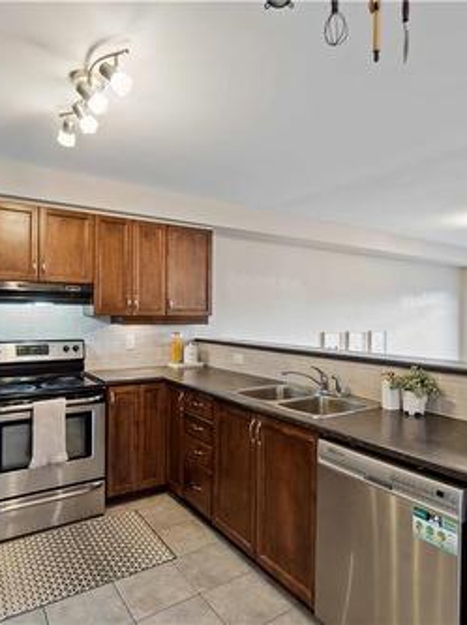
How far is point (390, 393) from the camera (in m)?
2.272
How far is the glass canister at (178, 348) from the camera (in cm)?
403.1
